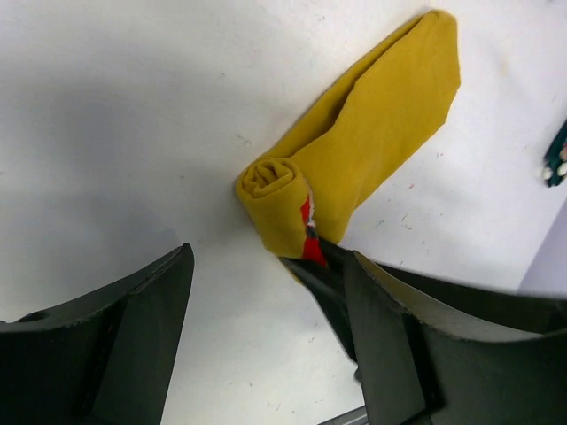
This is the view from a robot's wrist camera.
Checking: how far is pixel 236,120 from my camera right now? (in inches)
Roughly 6.5 in.
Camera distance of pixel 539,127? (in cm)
The depth is 39.4 cm.
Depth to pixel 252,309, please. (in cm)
22.1 cm.
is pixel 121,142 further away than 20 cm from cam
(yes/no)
no
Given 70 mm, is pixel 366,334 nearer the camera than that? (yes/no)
no
